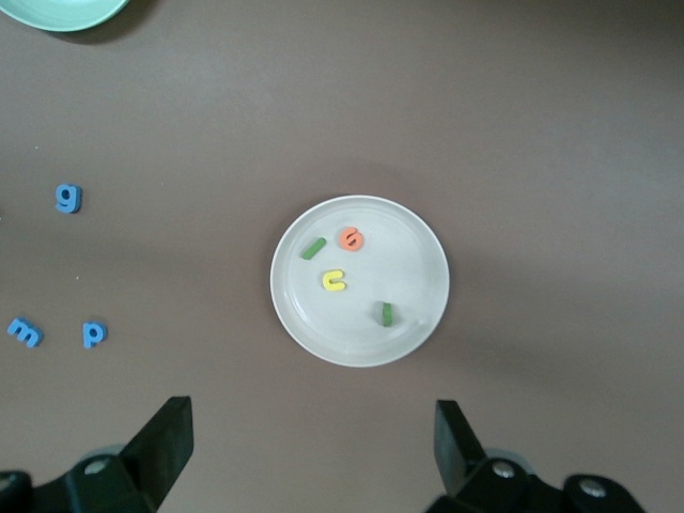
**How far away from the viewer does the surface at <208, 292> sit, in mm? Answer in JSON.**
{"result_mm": 499}

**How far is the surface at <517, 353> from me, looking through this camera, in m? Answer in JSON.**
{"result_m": 0.498}

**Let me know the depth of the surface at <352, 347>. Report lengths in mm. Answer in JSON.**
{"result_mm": 493}

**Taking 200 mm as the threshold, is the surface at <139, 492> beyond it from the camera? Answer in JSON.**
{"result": false}

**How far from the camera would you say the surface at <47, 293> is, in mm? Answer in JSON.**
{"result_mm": 508}

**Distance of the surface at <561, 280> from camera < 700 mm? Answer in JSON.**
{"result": true}

